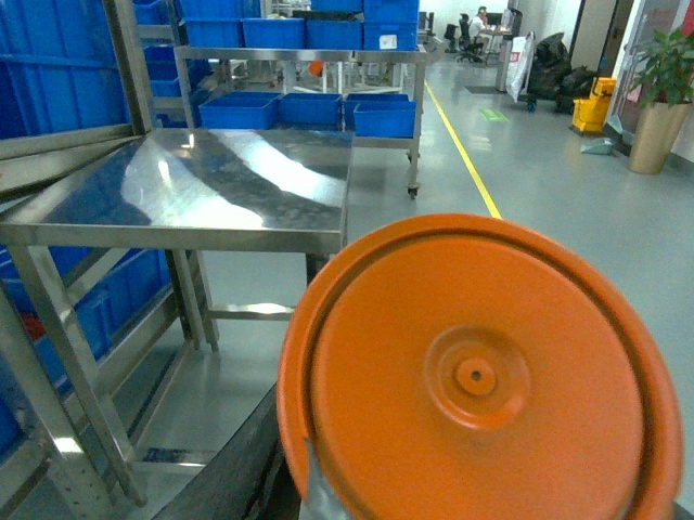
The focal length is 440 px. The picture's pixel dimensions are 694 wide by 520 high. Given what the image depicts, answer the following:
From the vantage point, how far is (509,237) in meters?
0.068

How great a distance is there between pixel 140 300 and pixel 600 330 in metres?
1.469

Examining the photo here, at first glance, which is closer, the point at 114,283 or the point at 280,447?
the point at 280,447

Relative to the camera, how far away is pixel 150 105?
1132 mm

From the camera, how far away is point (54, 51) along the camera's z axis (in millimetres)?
914

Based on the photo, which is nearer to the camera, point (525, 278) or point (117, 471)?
point (525, 278)

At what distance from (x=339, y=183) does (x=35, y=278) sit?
0.543 meters

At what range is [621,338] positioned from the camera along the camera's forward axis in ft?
0.222

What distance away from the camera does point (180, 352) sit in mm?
1465

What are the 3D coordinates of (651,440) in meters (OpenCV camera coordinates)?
(0.045, 0.026, 0.065)

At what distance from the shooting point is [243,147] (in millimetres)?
1048

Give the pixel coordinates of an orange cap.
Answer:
(478, 374)

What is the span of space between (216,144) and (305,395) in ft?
3.597

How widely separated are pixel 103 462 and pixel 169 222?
0.865m

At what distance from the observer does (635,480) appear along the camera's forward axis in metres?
0.065

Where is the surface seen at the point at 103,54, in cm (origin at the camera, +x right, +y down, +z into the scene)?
(-61.0, -52.7, 105.4)

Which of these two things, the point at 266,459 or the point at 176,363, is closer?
the point at 266,459

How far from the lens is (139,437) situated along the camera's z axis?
1190mm
